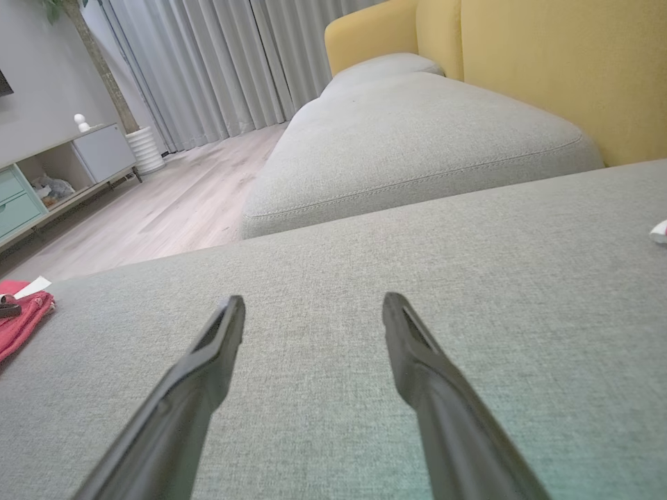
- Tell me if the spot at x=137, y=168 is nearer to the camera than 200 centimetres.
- no
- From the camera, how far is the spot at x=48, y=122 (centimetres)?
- 243 centimetres
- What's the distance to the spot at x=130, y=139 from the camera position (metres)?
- 2.87 metres
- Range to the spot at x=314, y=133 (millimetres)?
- 766 millimetres
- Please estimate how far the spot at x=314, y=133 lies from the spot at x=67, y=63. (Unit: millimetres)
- 3100 millimetres
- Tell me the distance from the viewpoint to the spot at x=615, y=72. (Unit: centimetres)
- 49 centimetres
